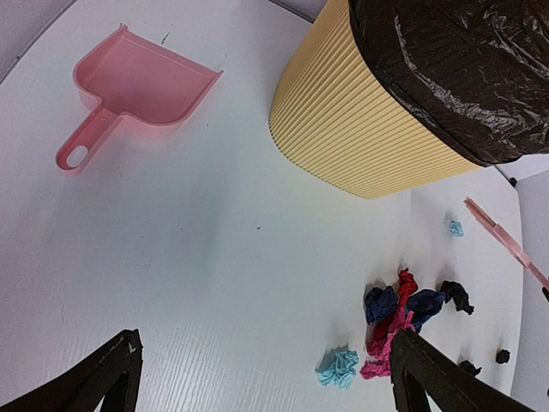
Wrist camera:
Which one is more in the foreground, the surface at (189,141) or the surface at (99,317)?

the surface at (99,317)

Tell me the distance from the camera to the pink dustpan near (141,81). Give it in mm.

287 millimeters

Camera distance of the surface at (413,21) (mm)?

137 millimeters

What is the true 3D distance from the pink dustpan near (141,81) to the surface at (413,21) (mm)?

272 millimeters

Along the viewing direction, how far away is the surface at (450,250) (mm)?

425 millimeters

